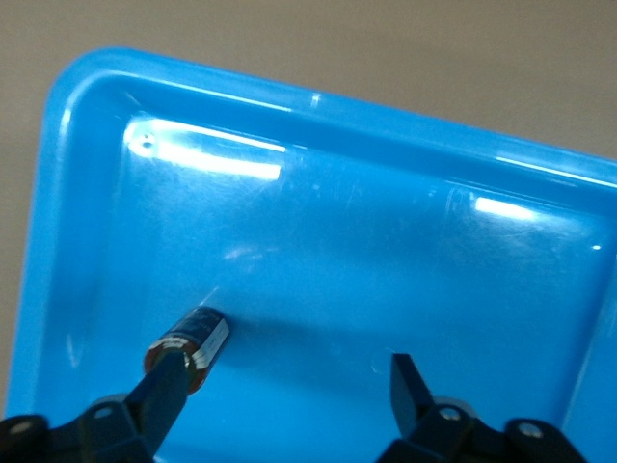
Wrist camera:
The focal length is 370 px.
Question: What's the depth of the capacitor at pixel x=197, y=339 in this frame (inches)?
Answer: 6.9 inches

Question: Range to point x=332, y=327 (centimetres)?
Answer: 21.6 centimetres

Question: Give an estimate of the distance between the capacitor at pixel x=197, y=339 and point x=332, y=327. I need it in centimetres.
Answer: 7.7 centimetres

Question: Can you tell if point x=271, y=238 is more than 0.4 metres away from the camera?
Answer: Nope

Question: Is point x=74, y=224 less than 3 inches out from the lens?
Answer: Nope

